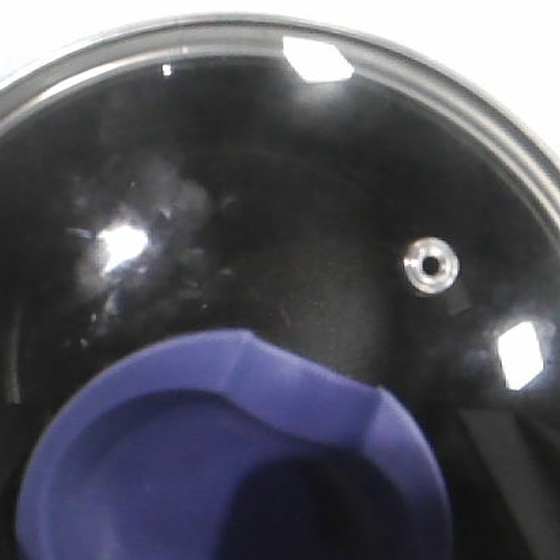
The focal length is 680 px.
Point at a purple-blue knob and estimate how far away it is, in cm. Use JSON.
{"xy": [236, 500], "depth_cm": 8.7}
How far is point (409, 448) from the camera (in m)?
0.08
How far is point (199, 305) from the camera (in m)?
0.20
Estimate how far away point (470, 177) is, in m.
0.17
